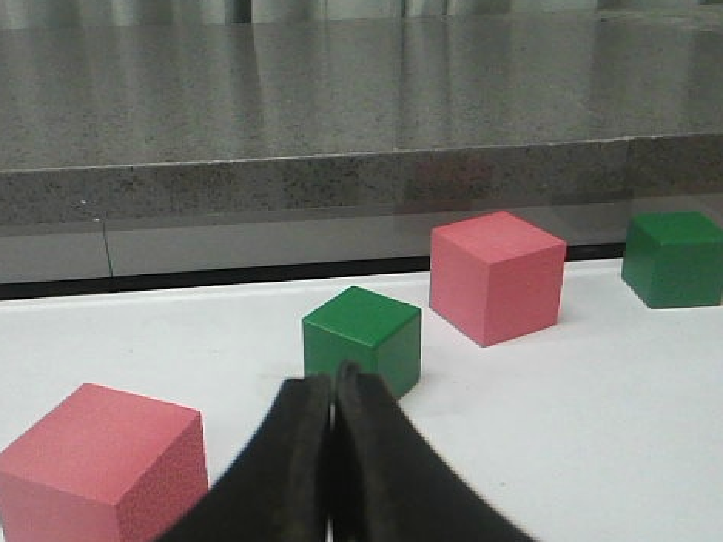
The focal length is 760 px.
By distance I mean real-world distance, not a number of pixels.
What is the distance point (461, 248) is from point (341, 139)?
0.130 m

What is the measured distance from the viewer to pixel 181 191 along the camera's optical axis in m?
0.504

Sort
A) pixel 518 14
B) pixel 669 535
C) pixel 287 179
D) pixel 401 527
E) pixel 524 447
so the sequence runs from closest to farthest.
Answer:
pixel 401 527 < pixel 669 535 < pixel 524 447 < pixel 287 179 < pixel 518 14

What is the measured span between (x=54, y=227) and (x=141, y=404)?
22.8cm

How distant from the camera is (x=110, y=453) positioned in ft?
0.985

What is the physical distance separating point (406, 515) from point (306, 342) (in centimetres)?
34.6

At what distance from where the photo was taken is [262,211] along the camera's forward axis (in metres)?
0.521

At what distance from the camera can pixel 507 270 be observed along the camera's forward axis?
45.3cm

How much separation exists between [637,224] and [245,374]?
280 mm

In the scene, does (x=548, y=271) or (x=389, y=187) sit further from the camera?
(x=389, y=187)

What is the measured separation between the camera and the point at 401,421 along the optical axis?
9.7 cm

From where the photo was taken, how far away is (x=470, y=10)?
1031 millimetres

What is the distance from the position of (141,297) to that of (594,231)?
1.077 feet

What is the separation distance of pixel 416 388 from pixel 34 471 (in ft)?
0.695

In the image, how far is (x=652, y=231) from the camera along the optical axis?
1.660ft

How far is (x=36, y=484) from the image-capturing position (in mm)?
287

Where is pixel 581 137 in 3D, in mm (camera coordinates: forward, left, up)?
(533, -152, 92)

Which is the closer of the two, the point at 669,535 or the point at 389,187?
the point at 669,535

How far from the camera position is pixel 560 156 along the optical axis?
528 millimetres

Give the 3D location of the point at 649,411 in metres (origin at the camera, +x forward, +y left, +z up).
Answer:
(0.418, -0.154, -0.075)

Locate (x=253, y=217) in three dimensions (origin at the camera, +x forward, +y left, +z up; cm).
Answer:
(52.3, 7.5, 3.7)

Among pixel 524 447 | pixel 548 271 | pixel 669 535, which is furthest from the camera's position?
pixel 548 271

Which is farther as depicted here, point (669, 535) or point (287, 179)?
point (287, 179)
